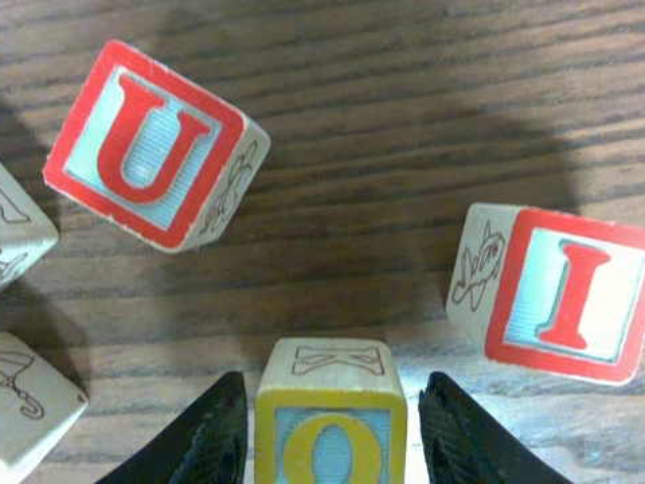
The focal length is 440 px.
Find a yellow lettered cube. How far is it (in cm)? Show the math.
Pixel: (331, 405)
Opposite edges: (255, 411), (406, 411)
Size in the image = 406 - 255 = 151 px
Real size ≈ 2.9 cm
Depth = focal length × real size / size in the image = 440 × 2.9 / 151 = 8.5 cm
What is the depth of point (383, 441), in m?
0.08
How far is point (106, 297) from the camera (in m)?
0.11
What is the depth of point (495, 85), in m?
0.11
